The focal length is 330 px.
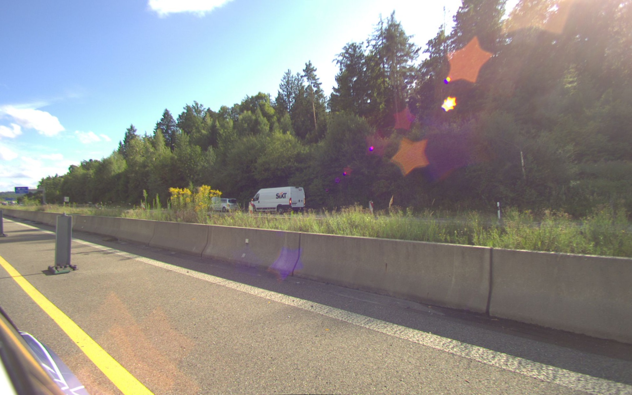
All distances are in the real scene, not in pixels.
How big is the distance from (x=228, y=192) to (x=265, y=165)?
861cm

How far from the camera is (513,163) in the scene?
24.2 metres

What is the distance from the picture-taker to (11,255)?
9.69 m

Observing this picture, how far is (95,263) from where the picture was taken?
26.8ft

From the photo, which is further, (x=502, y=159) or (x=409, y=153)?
(x=409, y=153)

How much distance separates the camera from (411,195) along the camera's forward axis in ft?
93.4

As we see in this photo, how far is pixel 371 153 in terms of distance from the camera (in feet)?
102

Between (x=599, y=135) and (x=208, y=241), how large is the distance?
107 ft

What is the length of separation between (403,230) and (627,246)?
2.71 meters

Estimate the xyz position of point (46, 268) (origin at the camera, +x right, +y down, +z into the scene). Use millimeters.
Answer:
(-5814, 1546, 7230)

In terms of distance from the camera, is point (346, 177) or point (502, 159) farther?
point (346, 177)

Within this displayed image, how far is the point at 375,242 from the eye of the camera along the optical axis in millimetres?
5416

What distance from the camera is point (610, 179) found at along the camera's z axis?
21.7 metres

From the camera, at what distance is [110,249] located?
35.5 feet

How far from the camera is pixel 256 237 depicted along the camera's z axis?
754 centimetres

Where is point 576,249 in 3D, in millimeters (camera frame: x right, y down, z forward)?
(3157, 616, 3906)

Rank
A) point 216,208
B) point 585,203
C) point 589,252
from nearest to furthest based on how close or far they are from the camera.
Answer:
point 589,252
point 216,208
point 585,203

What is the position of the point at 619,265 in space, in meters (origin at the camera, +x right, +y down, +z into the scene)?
(3.23, 0.70, 3.43)

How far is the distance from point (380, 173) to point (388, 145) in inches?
122

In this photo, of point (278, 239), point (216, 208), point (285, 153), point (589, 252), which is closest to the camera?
point (589, 252)

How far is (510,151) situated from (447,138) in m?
4.78

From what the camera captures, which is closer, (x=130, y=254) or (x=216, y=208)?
(x=130, y=254)

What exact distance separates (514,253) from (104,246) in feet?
39.3
